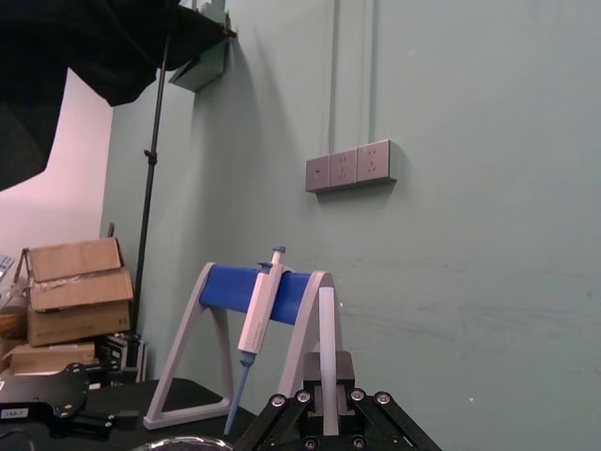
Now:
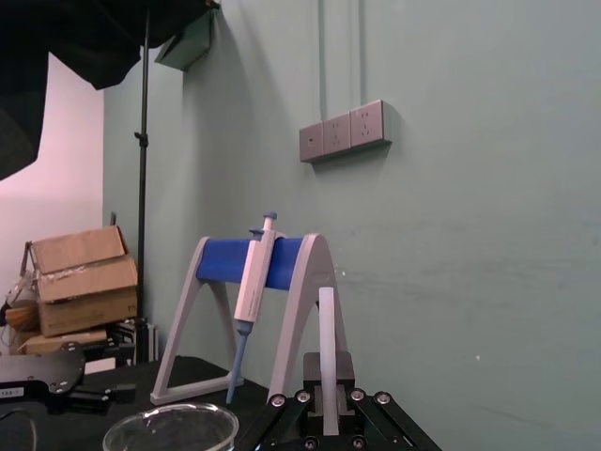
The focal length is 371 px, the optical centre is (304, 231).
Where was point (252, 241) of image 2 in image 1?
[260, 274]
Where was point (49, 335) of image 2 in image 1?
[36, 345]
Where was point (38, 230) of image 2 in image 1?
[34, 236]
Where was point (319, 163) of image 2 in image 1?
[324, 194]
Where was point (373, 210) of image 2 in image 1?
[374, 245]
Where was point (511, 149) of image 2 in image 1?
[512, 198]
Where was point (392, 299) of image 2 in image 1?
[388, 334]
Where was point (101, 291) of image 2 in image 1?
[94, 303]
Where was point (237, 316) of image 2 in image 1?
[240, 346]
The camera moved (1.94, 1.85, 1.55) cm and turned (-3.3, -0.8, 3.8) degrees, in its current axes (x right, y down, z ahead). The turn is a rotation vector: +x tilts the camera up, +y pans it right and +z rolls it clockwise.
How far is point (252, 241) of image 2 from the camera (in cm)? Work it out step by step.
Same point in image 1: (260, 274)
Lens distortion: small
Corrected for the turn = (260, 274) rotated by (3.3, 0.8, -3.8) degrees = (268, 255)
Disparity in x = 268 - 252 = 16 px
Pixels from centre = 268 - 304 = -36 px
Depth = (focal length * move right - pixels from centre * move ahead) / disparity = (371 * 1.94 - (-36) * 1.55) / 16 = (719.74 - (-55.8)) / 16 = 775.54 / 16 = 48.5 cm
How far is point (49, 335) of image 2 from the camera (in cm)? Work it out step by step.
Same point in image 1: (36, 345)
Lens distortion: small
Corrected for the turn = (36, 345) rotated by (3.3, 0.8, -3.8) degrees = (55, 338)
Disparity in x = 55 - 49 = 6 px, too small to triangulate
Depth by eye ~ 167.6 cm
